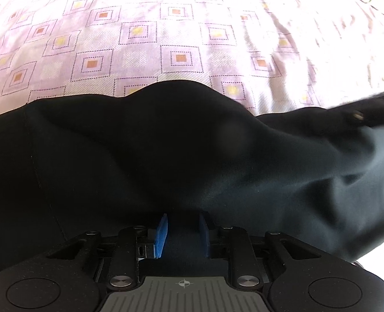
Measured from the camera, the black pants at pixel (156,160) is 12.6 cm away.
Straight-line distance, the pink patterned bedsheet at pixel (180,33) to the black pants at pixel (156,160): 15.1 cm.
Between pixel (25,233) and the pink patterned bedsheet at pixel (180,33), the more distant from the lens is the pink patterned bedsheet at pixel (180,33).
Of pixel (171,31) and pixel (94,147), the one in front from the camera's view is pixel (94,147).
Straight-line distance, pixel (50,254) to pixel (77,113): 9.7 cm.
